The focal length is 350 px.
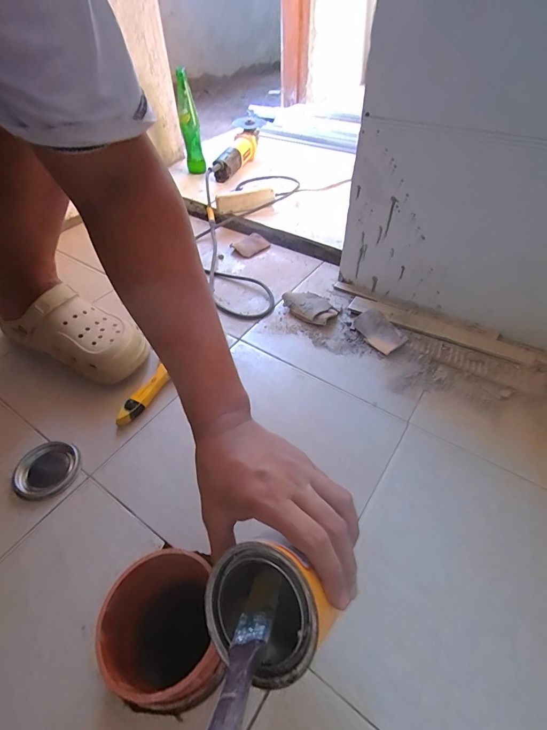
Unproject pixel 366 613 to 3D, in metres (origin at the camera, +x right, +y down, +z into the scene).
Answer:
(0.089, 0.237, 0.337)

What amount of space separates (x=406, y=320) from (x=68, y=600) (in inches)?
23.09

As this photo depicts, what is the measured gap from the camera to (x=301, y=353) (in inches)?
22.81

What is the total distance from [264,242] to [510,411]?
576mm

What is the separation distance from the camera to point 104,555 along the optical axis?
380mm

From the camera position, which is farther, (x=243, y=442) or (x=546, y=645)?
(x=546, y=645)

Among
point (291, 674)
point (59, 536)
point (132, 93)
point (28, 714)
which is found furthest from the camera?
point (59, 536)

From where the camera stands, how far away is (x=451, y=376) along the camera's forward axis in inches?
20.78

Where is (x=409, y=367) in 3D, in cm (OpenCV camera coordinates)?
(21.1, 0.5, 54.7)

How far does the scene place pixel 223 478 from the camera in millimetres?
273

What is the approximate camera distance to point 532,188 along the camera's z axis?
0.442 meters

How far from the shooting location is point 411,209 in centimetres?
54.3

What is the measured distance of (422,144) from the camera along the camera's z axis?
468 mm

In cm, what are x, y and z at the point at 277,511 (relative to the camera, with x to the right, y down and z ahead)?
(0.3, 10.4, 25.0)

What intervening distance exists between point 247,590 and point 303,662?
0.287 ft

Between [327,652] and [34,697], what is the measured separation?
253 mm

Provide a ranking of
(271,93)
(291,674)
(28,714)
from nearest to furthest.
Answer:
(291,674), (28,714), (271,93)

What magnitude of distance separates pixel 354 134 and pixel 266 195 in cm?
45.9

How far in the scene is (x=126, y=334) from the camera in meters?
0.539

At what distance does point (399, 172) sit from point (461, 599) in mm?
538

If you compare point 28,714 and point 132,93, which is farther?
point 28,714

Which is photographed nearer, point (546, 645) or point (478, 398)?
point (546, 645)

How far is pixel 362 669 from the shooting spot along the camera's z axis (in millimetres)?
312
